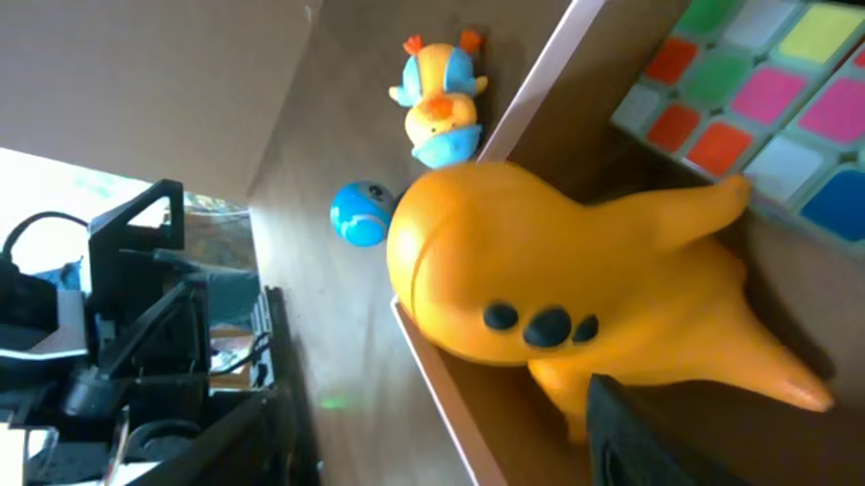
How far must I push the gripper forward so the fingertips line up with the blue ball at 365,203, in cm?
approximately 28.4cm
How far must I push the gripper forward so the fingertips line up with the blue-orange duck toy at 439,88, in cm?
approximately 27.5cm
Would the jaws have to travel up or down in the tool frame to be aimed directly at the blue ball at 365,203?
down
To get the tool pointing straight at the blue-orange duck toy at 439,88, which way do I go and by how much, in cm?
right: 0.6cm; up: 4.0cm
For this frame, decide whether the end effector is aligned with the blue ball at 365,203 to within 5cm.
nope
